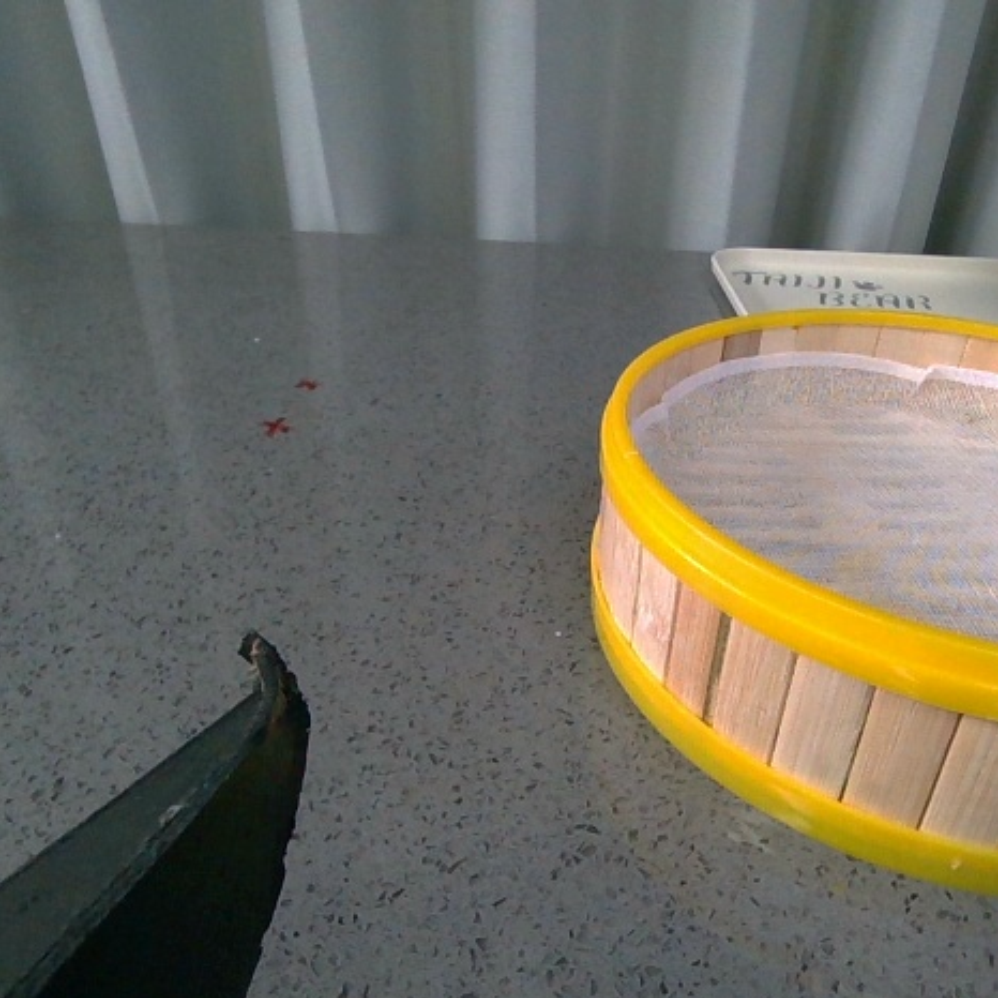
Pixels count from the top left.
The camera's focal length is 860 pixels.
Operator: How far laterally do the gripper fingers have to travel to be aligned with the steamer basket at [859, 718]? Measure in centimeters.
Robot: 5.2 cm right.
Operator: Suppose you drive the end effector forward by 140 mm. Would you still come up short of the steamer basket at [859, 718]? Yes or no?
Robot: No.
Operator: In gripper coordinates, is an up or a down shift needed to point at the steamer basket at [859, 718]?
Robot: Down.
